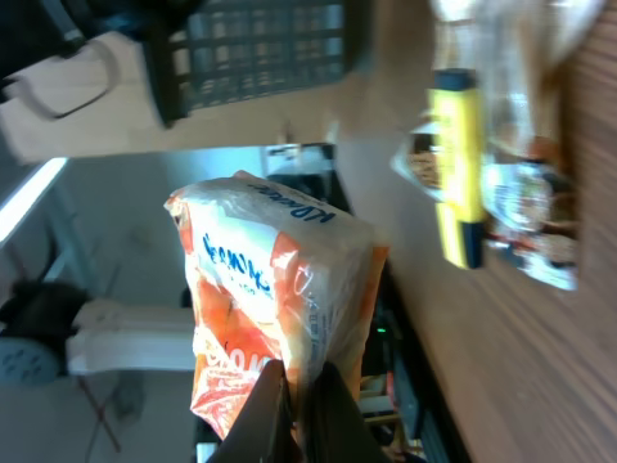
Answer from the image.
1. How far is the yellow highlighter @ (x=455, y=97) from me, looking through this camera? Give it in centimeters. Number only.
20.9
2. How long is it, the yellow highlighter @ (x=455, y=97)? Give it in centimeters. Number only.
11.3
